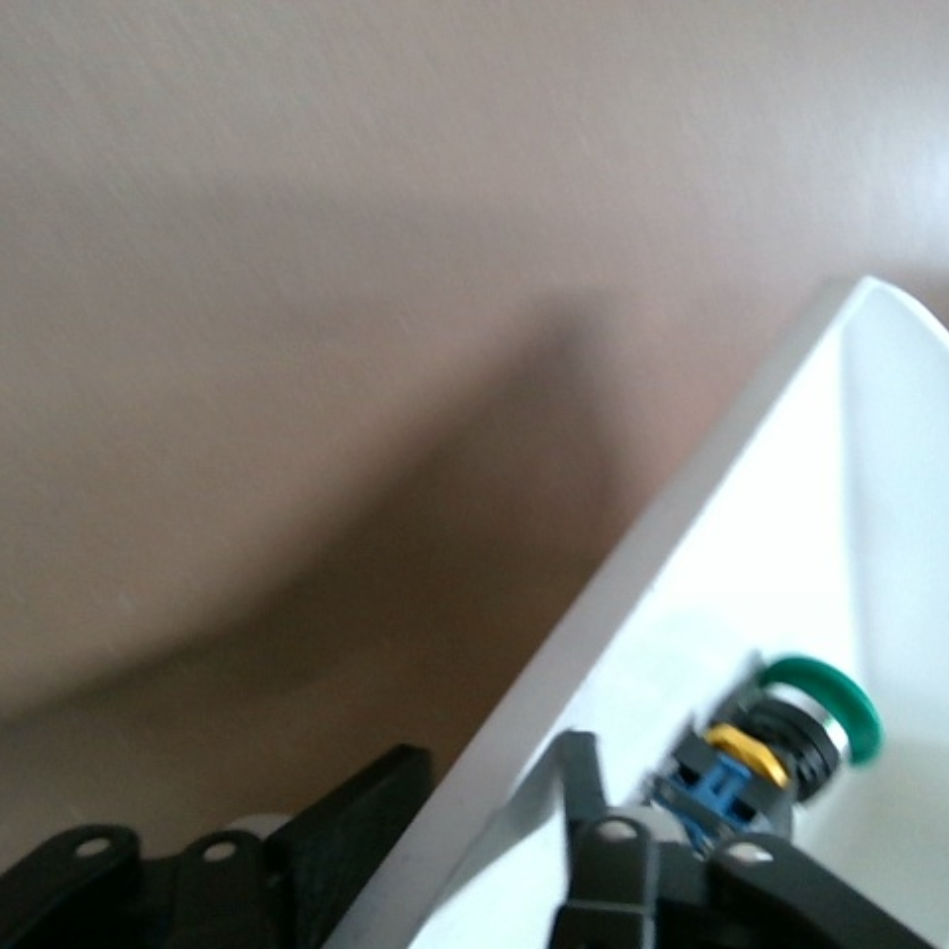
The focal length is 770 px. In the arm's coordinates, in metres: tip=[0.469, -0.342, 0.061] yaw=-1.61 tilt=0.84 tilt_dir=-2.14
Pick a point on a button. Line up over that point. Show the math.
Button: at (789, 730)
Where the gripper would land: (317, 627)
Error right in the picture ≈ 0.087 m
Error up in the picture ≈ -0.033 m
Picture right, in the arm's axes = (cos(yaw), sin(yaw)) = (cos(-1.61), sin(-1.61)) = (-0.039, -0.999)
Picture up, in the arm's axes = (-sin(yaw), cos(yaw)) = (0.999, -0.039)
Move = error right × picture right + error up × picture up = 0.087 × (-0.039, -0.999) + (-0.033) × (0.999, -0.039) = (-0.036, -0.086) m
Target = tip + move = (0.469, -0.342) + (-0.036, -0.086) = (0.433, -0.428) m
Length of the move = √((-0.036)² + (-0.086)²) = 0.093 m
Lined up already (within 0.02 m)? 0.093 ≥ 0.02, so no
